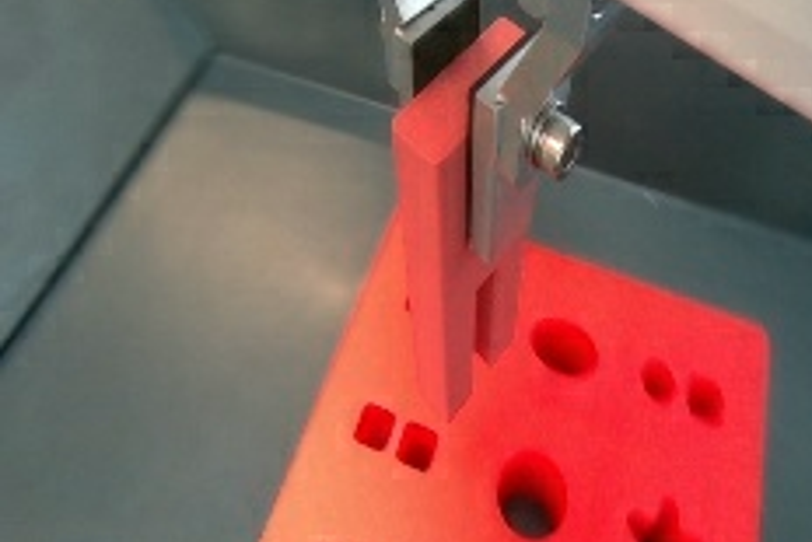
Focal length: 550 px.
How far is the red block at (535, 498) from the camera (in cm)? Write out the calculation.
Physical size ≈ 23.8 cm
Endpoints: (284, 484), (756, 511)
Apparent size = √((756 - 284)² + (511 - 484)²) = 473 px
Depth = focal length × physical size / apparent size = 550 × 23.8 / 473 = 27.7 cm
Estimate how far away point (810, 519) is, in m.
0.31
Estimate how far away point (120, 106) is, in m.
0.45
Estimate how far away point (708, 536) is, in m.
0.26
